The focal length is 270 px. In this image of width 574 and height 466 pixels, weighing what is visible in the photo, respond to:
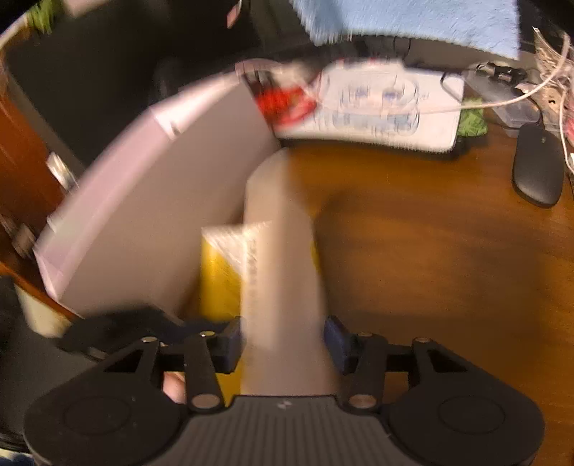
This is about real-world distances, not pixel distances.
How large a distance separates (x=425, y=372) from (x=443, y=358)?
1.4 cm

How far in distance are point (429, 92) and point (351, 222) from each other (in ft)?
0.64

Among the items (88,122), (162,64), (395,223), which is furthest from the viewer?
(162,64)

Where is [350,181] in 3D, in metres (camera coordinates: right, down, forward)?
(0.068, -0.082, 0.267)

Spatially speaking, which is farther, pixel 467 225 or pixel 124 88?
pixel 124 88

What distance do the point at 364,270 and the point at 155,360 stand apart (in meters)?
0.17

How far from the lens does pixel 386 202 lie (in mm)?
227

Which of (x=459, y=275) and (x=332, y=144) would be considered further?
(x=332, y=144)

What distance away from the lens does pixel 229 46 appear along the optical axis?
0.36 m

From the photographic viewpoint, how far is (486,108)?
8.14 inches

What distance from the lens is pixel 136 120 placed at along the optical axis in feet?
1.39

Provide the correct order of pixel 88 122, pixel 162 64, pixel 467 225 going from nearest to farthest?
1. pixel 467 225
2. pixel 88 122
3. pixel 162 64

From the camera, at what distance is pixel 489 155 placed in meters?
0.19

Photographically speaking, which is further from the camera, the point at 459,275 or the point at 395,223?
the point at 395,223

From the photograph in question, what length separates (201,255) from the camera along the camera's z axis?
263 mm

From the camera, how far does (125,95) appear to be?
391 mm

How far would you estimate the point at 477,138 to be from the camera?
0.685ft

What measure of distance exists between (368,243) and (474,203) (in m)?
0.10

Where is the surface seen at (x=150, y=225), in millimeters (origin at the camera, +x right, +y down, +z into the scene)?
(-121, -30, 216)

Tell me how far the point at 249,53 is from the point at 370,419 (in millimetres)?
518

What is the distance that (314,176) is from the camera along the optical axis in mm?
301

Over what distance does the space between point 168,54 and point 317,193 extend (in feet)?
1.56

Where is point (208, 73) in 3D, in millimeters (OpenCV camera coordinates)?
(-154, -372, 422)
